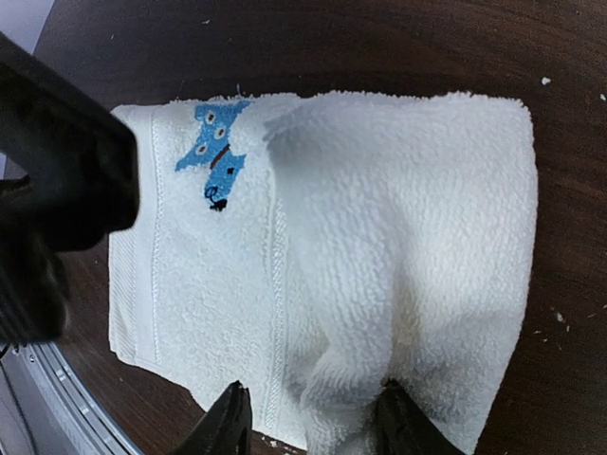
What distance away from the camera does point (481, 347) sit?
67mm

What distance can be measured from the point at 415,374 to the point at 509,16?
0.398 ft

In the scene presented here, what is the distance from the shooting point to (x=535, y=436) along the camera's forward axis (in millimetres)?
76

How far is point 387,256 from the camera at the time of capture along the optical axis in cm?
6.6

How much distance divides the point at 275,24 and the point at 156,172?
84 mm

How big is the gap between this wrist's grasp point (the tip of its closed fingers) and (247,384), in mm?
36

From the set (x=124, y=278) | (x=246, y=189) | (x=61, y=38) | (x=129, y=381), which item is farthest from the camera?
(x=61, y=38)

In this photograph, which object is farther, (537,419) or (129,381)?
(129,381)

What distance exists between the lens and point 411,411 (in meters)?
0.070

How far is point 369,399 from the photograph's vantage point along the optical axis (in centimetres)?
7.7

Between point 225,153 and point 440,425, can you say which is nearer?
point 440,425

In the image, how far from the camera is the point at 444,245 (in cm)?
6.6

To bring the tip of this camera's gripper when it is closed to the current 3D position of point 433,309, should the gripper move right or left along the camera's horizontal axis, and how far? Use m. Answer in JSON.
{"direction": "right", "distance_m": 0.028}

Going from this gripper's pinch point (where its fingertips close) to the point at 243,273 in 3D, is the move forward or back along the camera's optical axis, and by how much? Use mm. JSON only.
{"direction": "forward", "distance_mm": 21}

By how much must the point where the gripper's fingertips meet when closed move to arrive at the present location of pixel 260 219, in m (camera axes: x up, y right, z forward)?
(0.057, -0.017, 0.013)

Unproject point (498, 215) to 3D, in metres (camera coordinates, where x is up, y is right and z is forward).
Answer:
(0.002, 0.041, 0.061)

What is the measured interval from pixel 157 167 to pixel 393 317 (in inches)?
4.35

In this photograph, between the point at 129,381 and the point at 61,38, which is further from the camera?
the point at 61,38

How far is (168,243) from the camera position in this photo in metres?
0.131

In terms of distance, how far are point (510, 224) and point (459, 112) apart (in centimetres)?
2.7

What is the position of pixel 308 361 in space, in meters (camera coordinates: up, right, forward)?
(-0.044, 0.000, 0.097)

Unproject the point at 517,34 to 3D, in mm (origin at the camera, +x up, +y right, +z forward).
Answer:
(66, 72, 81)

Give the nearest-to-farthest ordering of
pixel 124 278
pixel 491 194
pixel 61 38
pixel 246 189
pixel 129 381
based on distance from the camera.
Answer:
pixel 491 194 < pixel 246 189 < pixel 124 278 < pixel 129 381 < pixel 61 38

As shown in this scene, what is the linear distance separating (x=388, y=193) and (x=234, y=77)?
105 mm

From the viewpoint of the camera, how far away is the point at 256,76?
12.8 cm

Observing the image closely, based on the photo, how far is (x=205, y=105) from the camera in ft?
0.380

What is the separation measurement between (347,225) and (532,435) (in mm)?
102
